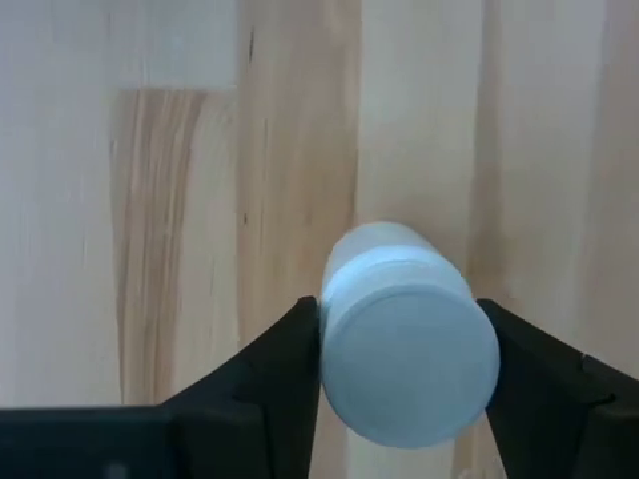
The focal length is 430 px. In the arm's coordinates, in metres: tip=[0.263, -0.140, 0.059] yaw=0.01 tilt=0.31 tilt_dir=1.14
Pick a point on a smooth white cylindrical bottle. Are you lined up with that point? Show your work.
Smooth white cylindrical bottle: at (406, 345)
Going straight down, the gripper lands at: (397, 318)
Gap right in the image ≈ -0.004 m
Gap up in the image ≈ 0.001 m
Image right, in the arm's axes = (cos(yaw), sin(yaw)) = (cos(0.01), sin(0.01)) = (1.000, 0.010)
Image up, in the arm's axes = (-sin(yaw), cos(yaw)) = (-0.010, 1.000)
Move = gap right × image right + gap up × image up = -0.004 × (1.000, 0.010) + 0.001 × (-0.010, 1.000) = (-0.004, 0.001) m
Target = tip + move = (0.263, -0.140) + (-0.004, 0.001) = (0.259, -0.139) m
Distance to move = √((-0.004)² + 0.001²) = 0.004 m
Lined up (within 0.02 m)? 0.004 < 0.02, so yes
